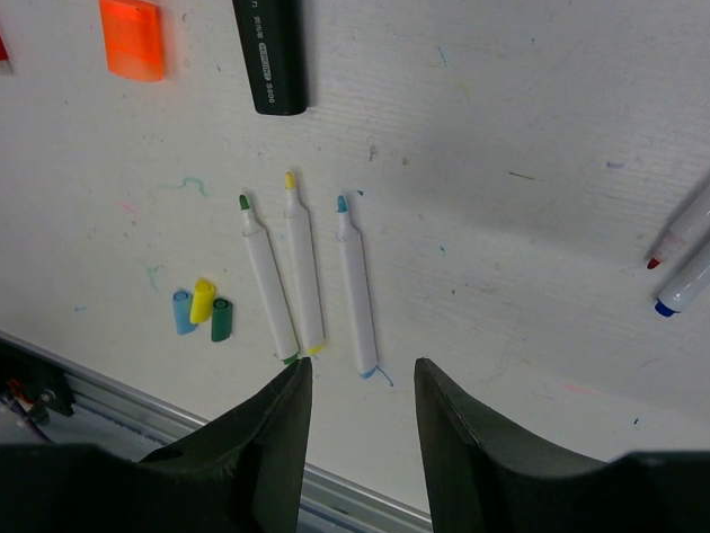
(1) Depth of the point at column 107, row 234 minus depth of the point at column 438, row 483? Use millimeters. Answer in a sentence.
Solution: Taking the point at column 438, row 483 as the reference, the point at column 107, row 234 is farther away by 194 mm.
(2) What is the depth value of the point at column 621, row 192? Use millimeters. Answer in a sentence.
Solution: Relative to the camera, the point at column 621, row 192 sits at a depth of 163 mm.
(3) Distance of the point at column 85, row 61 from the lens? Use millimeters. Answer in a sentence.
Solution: The z-distance from the camera to the point at column 85, row 61 is 227 mm.
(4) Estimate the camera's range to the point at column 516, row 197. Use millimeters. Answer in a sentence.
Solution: In this image, the depth of the point at column 516, row 197 is roughly 180 mm.
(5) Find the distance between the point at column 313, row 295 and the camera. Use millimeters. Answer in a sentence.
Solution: Relative to the camera, the point at column 313, row 295 sits at a depth of 247 mm.
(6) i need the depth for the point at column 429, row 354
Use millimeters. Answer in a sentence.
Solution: The photo places the point at column 429, row 354 at a depth of 243 mm.
